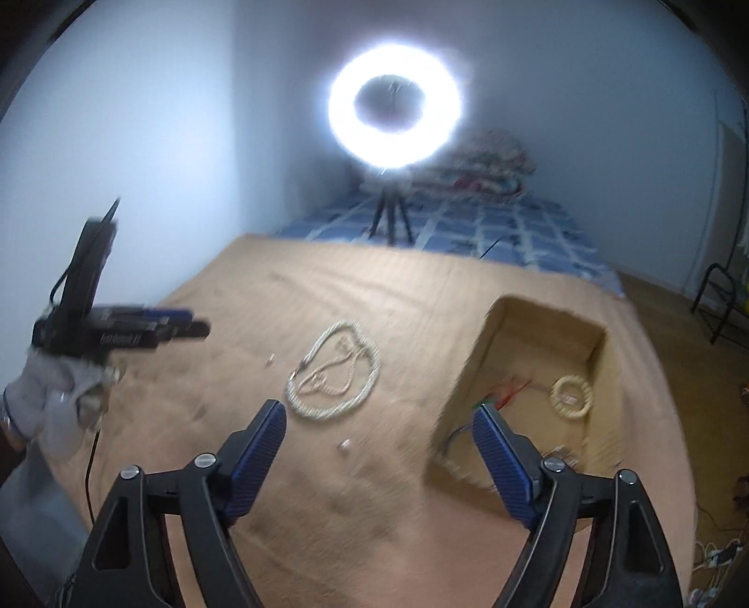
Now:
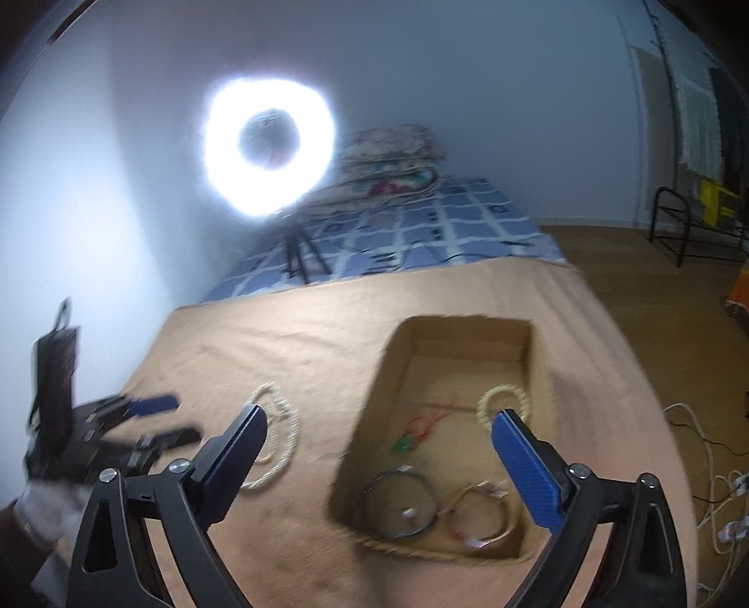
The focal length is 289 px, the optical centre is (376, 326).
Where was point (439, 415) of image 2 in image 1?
[519, 387]
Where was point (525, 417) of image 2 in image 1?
[586, 409]
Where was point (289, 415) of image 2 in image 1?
[370, 355]
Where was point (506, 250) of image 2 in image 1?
[576, 272]
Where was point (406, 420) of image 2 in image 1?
[489, 384]
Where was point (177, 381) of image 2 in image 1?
[237, 300]
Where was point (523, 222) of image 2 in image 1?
[592, 254]
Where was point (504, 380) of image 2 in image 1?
[574, 373]
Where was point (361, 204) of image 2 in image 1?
[443, 192]
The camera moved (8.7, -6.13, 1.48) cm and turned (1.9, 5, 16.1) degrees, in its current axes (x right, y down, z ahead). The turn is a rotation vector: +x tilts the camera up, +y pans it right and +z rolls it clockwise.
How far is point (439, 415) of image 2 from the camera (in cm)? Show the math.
Match in image 1: (519, 387)
Lens distortion: too large to triangulate
Estimated depth: about 30.5 cm
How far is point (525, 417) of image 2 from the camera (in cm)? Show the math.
Match in image 1: (586, 409)
Lens distortion: too large to triangulate
Estimated depth: about 26.9 cm
